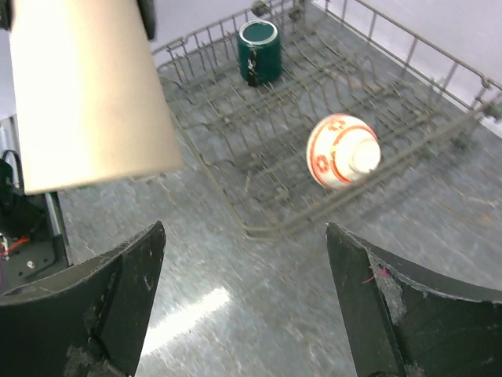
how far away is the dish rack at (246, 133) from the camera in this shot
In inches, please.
22.6 in
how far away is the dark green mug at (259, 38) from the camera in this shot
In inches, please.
22.0 in
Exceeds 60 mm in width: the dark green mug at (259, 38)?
Yes
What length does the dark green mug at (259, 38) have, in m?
0.117 m
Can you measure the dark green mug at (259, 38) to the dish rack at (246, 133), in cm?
17.4 cm
